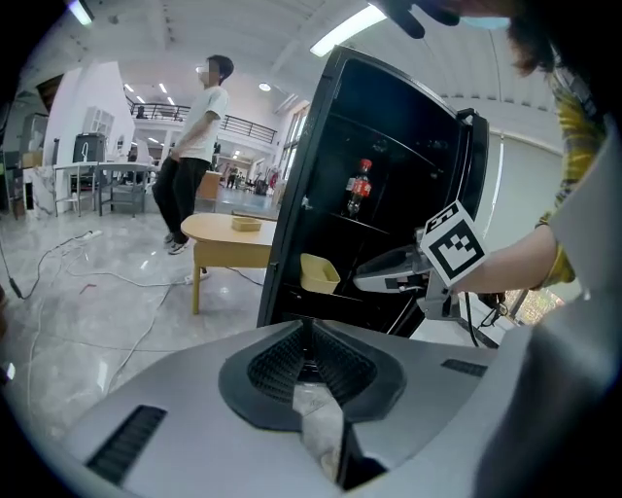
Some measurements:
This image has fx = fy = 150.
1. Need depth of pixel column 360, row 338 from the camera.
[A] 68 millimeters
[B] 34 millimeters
[A] 68 millimeters
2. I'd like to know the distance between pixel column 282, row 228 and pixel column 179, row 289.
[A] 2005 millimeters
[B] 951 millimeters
[B] 951 millimeters
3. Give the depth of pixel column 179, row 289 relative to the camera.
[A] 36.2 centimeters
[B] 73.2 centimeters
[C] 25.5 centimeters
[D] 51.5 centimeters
[B] 73.2 centimeters
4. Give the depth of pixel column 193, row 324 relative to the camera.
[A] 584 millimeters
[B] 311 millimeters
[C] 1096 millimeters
[A] 584 millimeters
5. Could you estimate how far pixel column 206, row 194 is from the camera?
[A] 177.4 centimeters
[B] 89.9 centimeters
[A] 177.4 centimeters
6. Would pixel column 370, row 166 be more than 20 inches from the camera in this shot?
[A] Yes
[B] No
[B] No
